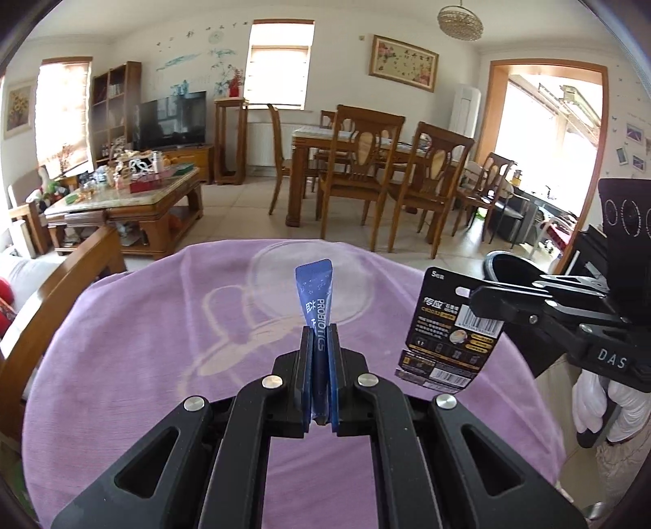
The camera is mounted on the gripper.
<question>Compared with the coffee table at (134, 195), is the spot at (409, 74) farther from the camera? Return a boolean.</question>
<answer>true</answer>
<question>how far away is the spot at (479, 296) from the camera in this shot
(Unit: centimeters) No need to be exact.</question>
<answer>roughly 12 centimeters</answer>
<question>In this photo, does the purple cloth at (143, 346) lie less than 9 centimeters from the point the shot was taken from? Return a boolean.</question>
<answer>false</answer>
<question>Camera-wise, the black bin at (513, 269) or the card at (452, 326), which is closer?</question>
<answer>the card</answer>
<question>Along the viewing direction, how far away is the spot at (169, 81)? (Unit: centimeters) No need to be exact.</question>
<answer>roughly 234 centimeters</answer>
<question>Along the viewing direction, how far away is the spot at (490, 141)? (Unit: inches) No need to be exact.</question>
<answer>roughly 110 inches</answer>
